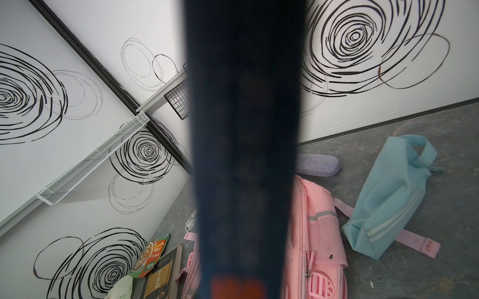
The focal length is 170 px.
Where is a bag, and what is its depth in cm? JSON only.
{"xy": [391, 195], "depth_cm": 27.1}
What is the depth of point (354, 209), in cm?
35.3
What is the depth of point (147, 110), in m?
0.827
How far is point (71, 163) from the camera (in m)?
0.640
